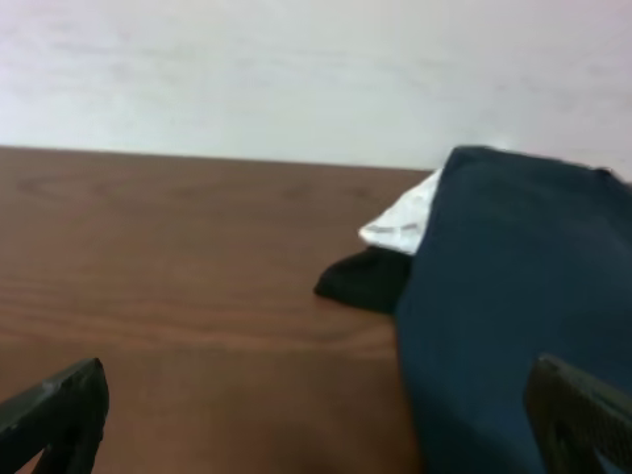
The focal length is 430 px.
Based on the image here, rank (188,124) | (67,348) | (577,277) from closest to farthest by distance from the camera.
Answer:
1. (67,348)
2. (577,277)
3. (188,124)

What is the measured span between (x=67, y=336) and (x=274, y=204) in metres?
0.26

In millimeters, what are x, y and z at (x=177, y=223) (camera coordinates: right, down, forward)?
(-154, -15, 474)

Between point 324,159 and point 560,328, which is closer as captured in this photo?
point 560,328

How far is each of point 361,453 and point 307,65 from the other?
44.2 cm

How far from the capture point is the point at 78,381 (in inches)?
3.35

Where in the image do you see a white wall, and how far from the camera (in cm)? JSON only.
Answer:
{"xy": [289, 66], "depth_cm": 53.6}

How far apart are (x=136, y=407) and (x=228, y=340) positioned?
8.4 centimetres

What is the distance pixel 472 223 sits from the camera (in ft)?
1.46

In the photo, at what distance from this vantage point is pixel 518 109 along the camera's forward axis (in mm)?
582

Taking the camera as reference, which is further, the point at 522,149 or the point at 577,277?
the point at 522,149

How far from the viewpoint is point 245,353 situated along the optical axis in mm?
340

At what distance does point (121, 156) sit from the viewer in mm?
594

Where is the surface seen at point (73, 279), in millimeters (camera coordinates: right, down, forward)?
(-224, 39, 390)

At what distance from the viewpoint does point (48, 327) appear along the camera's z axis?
344 mm

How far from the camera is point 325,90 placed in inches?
21.91

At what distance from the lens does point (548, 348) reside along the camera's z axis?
326 mm

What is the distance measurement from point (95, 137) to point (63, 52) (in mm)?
112
